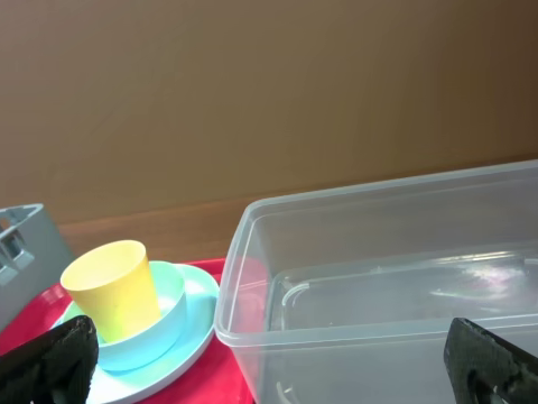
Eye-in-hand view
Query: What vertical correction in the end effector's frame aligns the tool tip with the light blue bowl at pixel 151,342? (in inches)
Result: Down by 6.8 inches.
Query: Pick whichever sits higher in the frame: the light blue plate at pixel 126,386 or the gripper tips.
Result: The gripper tips.
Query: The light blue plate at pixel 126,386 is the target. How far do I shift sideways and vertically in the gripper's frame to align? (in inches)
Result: Left by 5.0 inches; down by 8.0 inches.
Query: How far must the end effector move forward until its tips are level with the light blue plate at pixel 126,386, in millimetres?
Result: About 145 millimetres.
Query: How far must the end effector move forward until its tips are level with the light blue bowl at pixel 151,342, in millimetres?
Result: About 163 millimetres.
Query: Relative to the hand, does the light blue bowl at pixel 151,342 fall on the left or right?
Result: Left.
